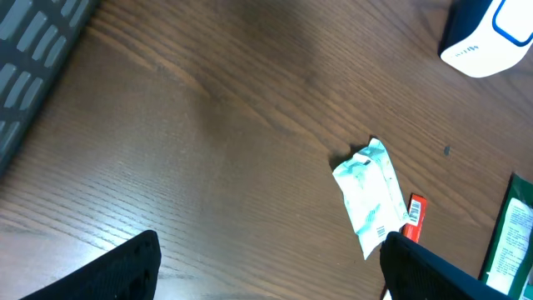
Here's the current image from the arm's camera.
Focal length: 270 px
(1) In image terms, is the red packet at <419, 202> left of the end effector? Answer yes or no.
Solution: No
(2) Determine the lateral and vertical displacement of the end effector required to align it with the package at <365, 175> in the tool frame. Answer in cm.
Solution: 11.4 cm right, 9.4 cm down
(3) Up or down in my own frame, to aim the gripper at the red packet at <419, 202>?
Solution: Down
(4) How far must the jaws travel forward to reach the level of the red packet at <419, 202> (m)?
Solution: 0.236 m
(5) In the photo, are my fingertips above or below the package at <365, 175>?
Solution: Below
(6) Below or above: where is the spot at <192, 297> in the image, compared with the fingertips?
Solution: Below
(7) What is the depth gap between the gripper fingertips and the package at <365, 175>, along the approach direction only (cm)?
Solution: 20.2 cm
